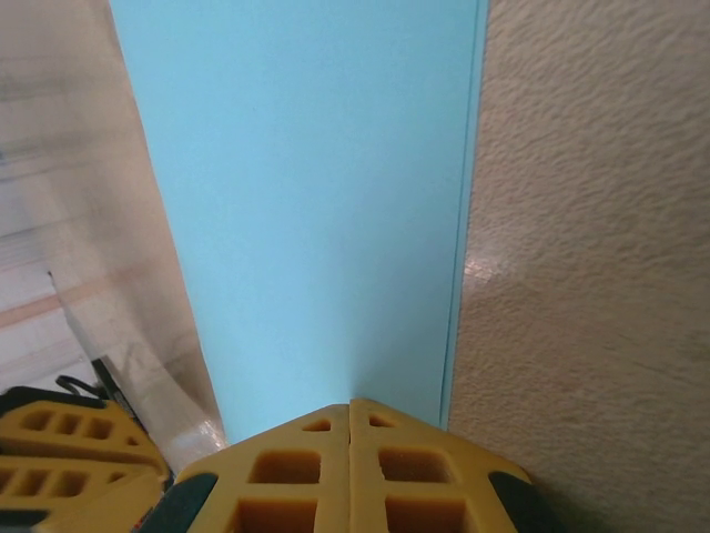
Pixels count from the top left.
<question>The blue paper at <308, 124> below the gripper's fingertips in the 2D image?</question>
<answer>No</answer>
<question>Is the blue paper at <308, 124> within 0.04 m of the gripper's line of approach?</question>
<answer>No</answer>
